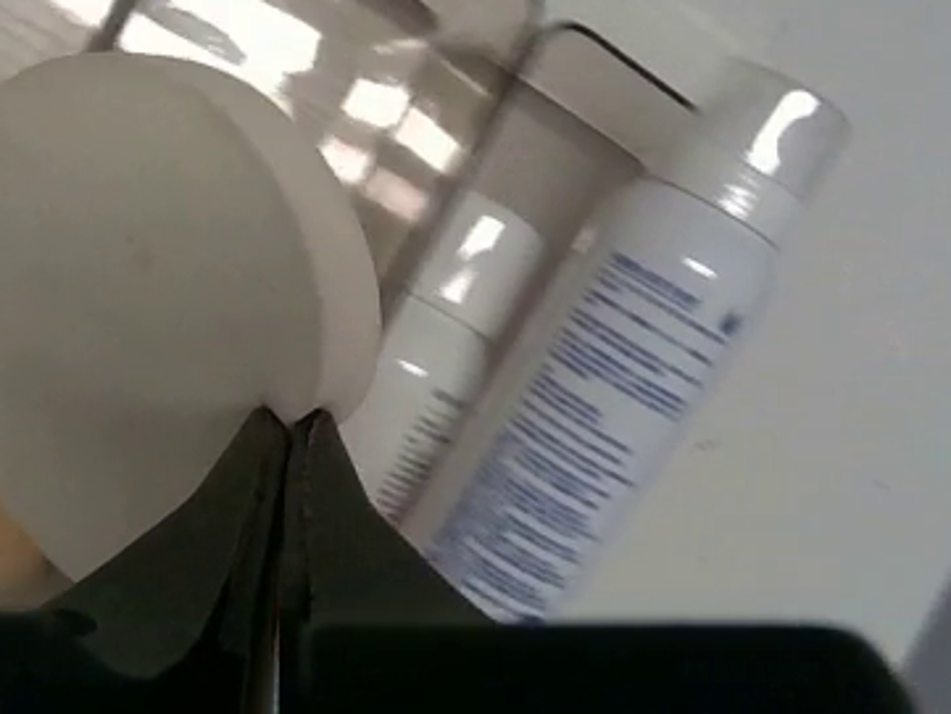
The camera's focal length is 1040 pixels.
[request] In this photo, which way should my eyes move to go from the bottle at pixel 654,304 to the white cap at pixel 483,256, right or left?
[reply] left
[request] Which side of the white cap at pixel 483,256, left or right from the camera's view, is nearer to the bottle at pixel 654,304 for a hand to reach in?
[reply] right
